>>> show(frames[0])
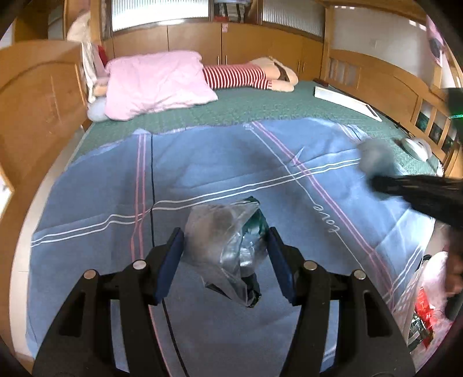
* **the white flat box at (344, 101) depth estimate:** 0.916 meters
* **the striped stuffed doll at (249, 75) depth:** 0.887 meters
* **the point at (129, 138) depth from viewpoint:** 0.442 meters
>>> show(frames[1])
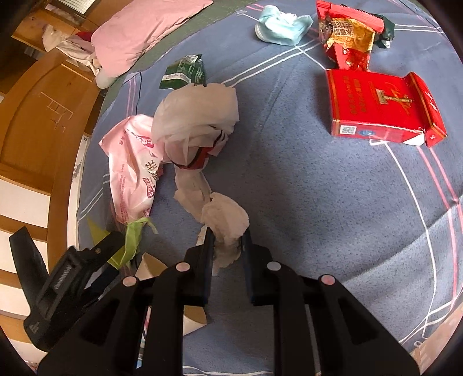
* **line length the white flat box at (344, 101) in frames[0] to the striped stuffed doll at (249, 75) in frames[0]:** 0.691 meters
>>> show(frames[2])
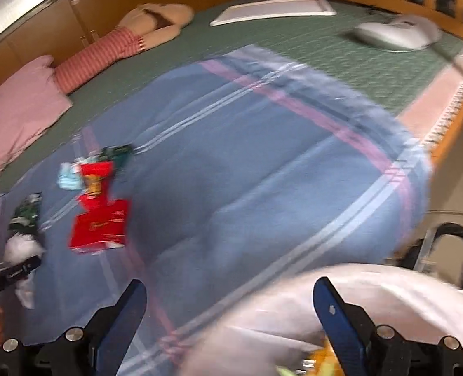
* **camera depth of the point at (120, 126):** 0.510 meters
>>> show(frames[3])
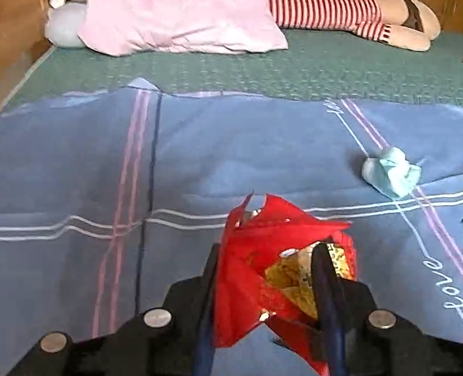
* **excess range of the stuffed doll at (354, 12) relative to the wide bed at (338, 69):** 0.219 meters
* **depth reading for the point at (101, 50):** 0.703 meters
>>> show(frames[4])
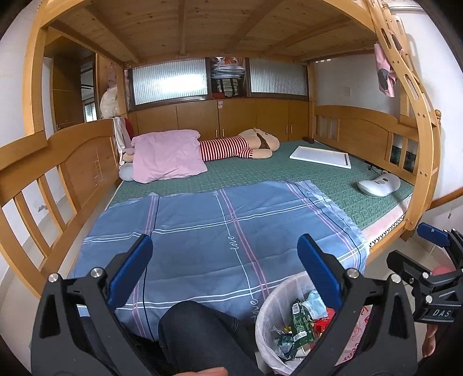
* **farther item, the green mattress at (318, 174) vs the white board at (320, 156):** the white board
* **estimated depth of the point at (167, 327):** 0.240 meters
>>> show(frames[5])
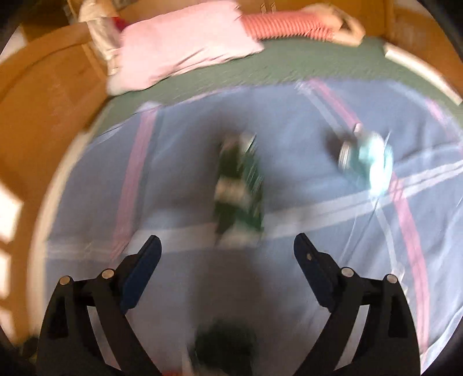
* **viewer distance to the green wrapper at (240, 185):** 0.157 meters
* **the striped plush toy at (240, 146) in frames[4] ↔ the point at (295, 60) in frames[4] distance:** 1.210 meters
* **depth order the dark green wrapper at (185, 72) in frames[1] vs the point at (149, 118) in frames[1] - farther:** the dark green wrapper at (185, 72) in frames[1]
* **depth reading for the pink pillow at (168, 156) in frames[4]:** 1.123 meters
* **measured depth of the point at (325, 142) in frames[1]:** 0.119 meters
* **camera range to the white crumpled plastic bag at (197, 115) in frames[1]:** 0.118 meters
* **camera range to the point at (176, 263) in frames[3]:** 0.305 meters
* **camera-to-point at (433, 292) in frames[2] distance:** 0.129 meters
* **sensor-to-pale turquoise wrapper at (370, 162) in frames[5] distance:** 0.133 meters
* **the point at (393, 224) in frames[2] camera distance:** 0.284 meters
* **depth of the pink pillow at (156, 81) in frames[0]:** 0.629 meters
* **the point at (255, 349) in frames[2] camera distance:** 0.195 meters
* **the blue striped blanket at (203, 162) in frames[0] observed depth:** 0.384 meters
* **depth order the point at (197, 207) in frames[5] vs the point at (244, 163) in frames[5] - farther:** the point at (197, 207) in frames[5]
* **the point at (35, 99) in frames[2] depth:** 0.700 meters
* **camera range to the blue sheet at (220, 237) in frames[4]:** 0.593 meters
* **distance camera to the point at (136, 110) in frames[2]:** 0.535 meters
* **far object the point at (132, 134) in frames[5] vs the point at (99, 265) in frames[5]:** the point at (132, 134) in frames[5]
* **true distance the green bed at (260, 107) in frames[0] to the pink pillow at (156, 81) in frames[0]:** 0.460 meters
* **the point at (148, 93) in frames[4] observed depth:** 1.413 meters
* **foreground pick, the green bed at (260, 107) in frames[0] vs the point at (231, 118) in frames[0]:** the point at (231, 118) in frames[0]
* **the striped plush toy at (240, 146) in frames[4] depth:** 1.372 meters
